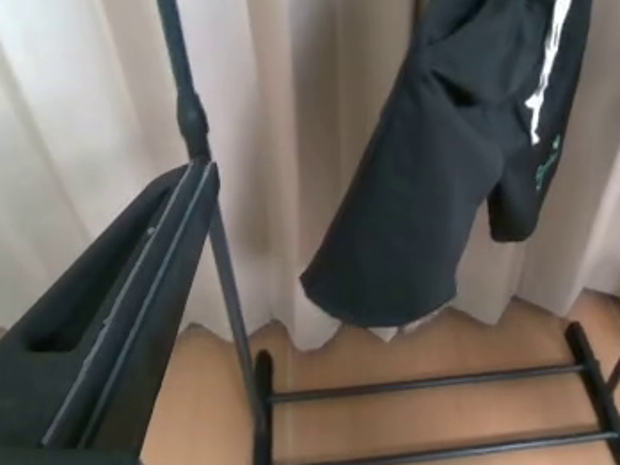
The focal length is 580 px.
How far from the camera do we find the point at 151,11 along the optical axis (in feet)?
2.757

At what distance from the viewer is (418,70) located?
1.546 ft

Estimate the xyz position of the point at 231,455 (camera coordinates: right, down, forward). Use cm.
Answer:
(-15.9, 46.3, 127.3)

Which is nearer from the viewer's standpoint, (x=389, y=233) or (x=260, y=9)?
(x=389, y=233)

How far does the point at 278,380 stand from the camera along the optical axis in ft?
4.525

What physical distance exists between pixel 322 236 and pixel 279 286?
0.610 feet

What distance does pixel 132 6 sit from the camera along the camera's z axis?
2.760ft

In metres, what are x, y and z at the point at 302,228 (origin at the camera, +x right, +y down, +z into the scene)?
(-0.011, -0.011, 1.130)

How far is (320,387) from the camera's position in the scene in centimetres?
135.6

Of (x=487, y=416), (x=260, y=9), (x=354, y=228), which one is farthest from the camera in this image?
(x=487, y=416)

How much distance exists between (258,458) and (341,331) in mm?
362

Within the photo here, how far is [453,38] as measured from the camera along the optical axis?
1.538 ft

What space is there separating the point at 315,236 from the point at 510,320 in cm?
60.7

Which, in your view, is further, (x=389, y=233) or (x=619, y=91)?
(x=619, y=91)

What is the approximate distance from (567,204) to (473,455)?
0.565m

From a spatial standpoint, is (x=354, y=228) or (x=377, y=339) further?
(x=377, y=339)

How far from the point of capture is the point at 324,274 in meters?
0.680

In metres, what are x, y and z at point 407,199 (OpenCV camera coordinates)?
(0.098, -0.034, 0.580)

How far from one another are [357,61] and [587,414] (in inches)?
36.73

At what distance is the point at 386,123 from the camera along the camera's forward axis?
51.2cm

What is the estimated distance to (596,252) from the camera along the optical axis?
132.1cm

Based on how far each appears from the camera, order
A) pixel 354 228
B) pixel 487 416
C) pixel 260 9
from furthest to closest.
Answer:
pixel 487 416 > pixel 260 9 > pixel 354 228

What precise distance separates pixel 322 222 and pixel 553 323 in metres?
0.694
